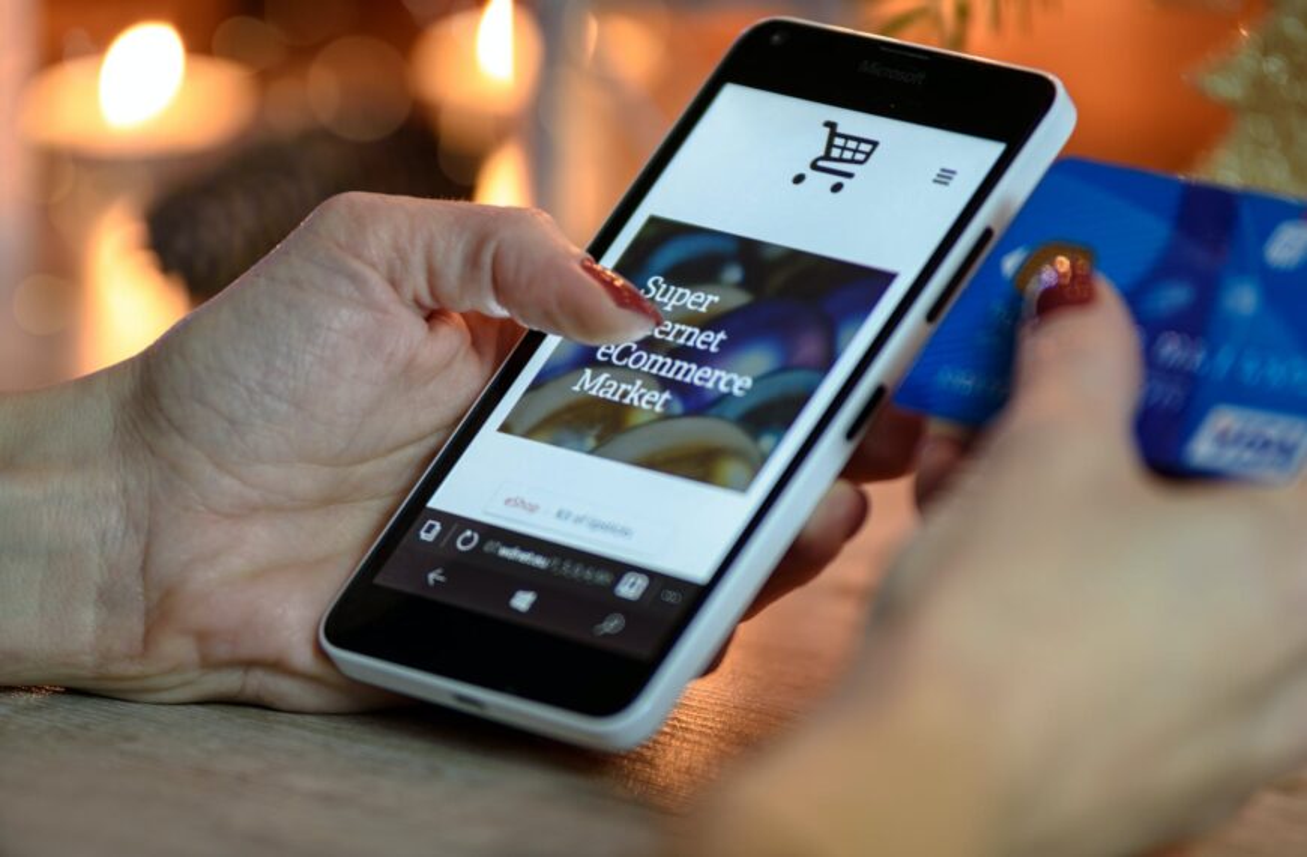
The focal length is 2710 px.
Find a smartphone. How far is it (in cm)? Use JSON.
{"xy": [711, 399], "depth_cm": 42.9}
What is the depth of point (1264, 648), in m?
0.349
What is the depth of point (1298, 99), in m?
0.516
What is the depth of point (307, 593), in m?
0.441
